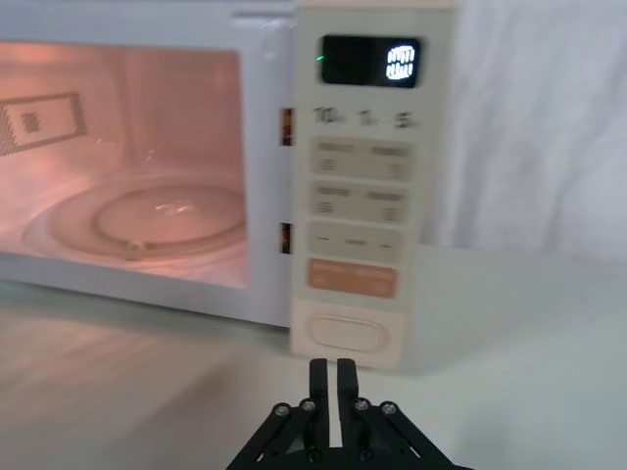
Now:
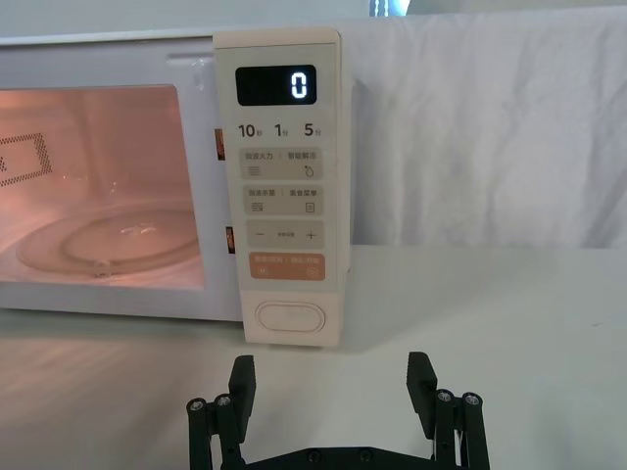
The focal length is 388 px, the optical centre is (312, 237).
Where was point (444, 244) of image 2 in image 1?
[498, 247]
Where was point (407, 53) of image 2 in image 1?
[488, 29]
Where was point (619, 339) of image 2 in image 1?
out of view
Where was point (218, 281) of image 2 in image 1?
[268, 285]
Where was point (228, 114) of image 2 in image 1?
[304, 91]
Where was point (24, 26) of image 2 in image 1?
out of view
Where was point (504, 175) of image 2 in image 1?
[579, 178]
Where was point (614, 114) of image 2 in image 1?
out of view
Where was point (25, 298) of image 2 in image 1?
[53, 276]
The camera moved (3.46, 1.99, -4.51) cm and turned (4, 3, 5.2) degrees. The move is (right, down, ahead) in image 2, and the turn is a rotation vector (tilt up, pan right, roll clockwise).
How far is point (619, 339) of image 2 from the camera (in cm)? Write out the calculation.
In image 1: out of view, so can't triangulate
Depth by eye ≈ 34.6 cm
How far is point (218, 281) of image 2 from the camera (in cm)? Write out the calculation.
In image 1: (268, 285)
Lens distortion: small
With the camera's turn undone = (268, 285) rotated by (-4, -3, -5.2) degrees = (253, 318)
Disparity in y = 318 − 281 = 37 px
Pixels from centre = 318 − 237 = 81 px
Depth = (focal length × move down − pixels from centre × move ahead) ÷ disparity = (388 × 1.99 − 81 × (-4.51)) ÷ 37 = (772.12 − (-365.31)) ÷ 37 = 1137.43 ÷ 37 = 30.7 cm
